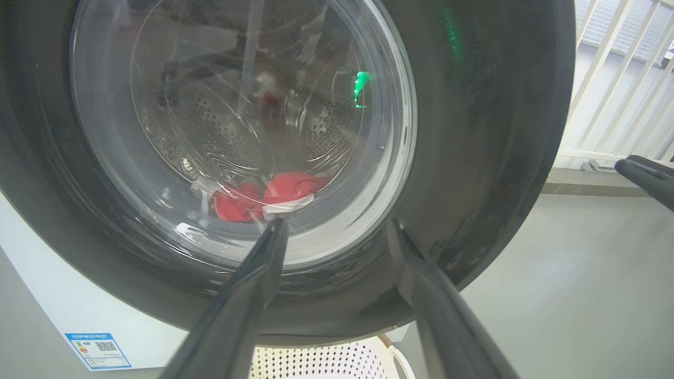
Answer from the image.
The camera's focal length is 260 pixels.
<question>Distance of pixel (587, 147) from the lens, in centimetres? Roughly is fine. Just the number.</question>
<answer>151</answer>
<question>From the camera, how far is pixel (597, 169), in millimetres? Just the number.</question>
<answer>1604</answer>
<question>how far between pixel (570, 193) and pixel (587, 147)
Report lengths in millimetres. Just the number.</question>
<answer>391</answer>
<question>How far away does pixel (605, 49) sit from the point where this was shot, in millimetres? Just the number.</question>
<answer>1160</answer>
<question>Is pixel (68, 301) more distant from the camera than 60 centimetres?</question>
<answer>No.</answer>
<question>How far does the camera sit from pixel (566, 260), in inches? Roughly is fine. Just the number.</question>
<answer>36</answer>
